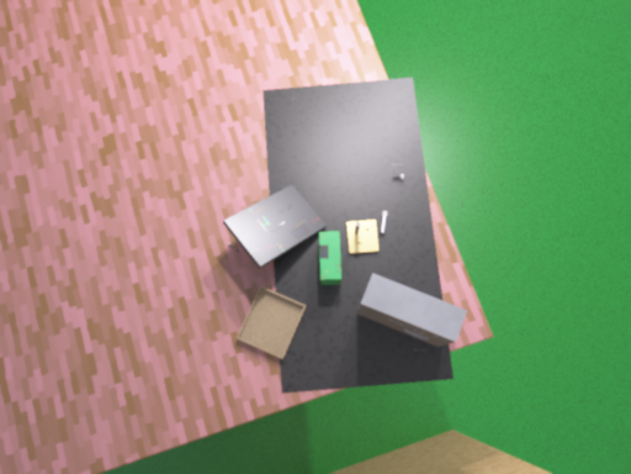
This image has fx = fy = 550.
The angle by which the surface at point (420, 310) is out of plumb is 90°.
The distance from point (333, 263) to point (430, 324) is 8.4 in.
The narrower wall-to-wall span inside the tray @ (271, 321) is 3.4 in.
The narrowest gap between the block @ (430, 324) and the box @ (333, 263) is 1.9 in.
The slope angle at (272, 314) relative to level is 0°.
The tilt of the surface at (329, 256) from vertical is 90°.
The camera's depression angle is 76°.
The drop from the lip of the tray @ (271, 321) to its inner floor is 0.4 in.
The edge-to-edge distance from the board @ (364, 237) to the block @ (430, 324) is 2.6 in.
